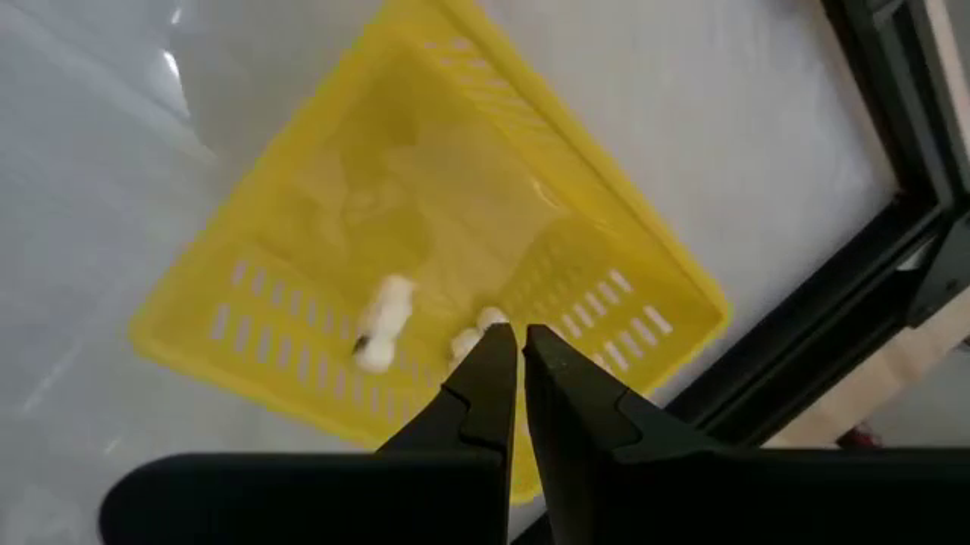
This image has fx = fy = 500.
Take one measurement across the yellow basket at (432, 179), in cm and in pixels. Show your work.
Real size ≈ 11.5 cm
Edges: (334, 432), (583, 130)
Apparent size = √((583 - 334)² + (432 - 130)²) = 391 px
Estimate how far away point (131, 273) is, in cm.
16.9
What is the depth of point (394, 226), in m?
0.186
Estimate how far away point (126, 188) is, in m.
0.156
